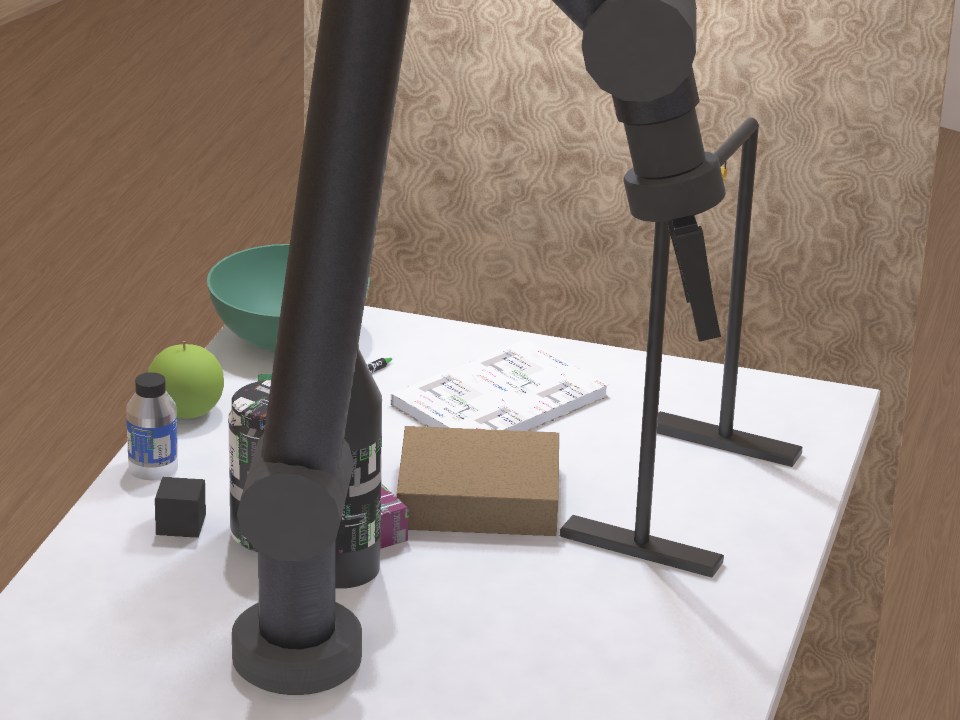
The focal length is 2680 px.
camera range to the cube at (x=180, y=507) - 2.59 meters.
dist the point at (x=142, y=368) to the bottle at (x=151, y=429) - 1.79 meters.
farther target (the point at (x=515, y=698), the book at (x=501, y=391)) - The book at (x=501, y=391).
deeper of the point at (x=142, y=368) and the bottle at (x=151, y=429) - The point at (x=142, y=368).
camera range to the box at (x=480, y=480) - 2.64 meters.
